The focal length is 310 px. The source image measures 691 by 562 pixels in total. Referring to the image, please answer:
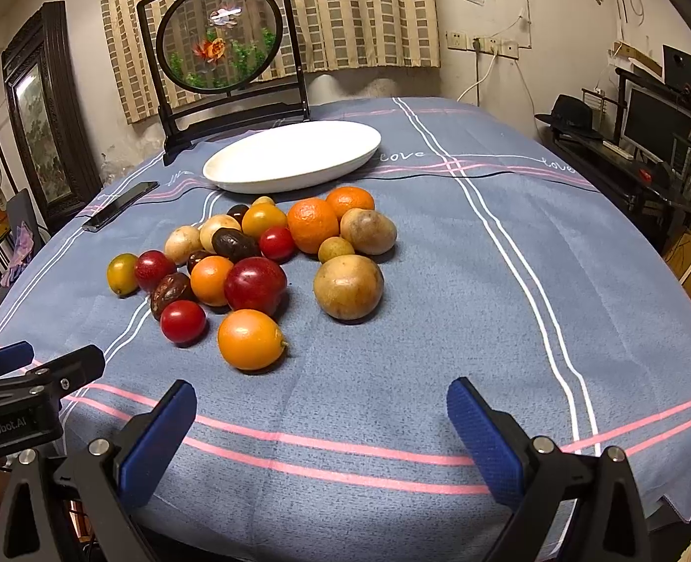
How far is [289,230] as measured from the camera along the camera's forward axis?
0.787 ft

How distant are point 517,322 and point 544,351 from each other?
0.027 meters

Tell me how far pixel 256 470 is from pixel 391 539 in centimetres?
6.7

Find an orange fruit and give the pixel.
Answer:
(250, 339)

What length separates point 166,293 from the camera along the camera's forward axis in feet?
0.653

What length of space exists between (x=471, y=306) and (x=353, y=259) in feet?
0.278

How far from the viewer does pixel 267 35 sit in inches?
19.23

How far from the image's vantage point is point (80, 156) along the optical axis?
1.056 meters

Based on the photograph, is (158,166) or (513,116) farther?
(513,116)

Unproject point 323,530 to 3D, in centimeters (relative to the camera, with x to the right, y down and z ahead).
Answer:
(-0.7, 10.2, 9.4)

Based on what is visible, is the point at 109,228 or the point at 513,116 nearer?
the point at 109,228

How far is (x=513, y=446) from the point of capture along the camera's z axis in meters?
0.064

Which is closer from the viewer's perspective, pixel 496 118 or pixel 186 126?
pixel 496 118

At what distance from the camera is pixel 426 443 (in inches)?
4.77

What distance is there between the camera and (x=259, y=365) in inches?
6.31

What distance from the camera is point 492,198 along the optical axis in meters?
0.296

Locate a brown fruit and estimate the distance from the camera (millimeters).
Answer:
(348, 286), 182 millimeters

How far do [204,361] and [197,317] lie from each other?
0.031 metres

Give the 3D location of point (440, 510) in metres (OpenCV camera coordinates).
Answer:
(0.042, 0.094, 0.095)

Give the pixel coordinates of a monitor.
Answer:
(652,120)
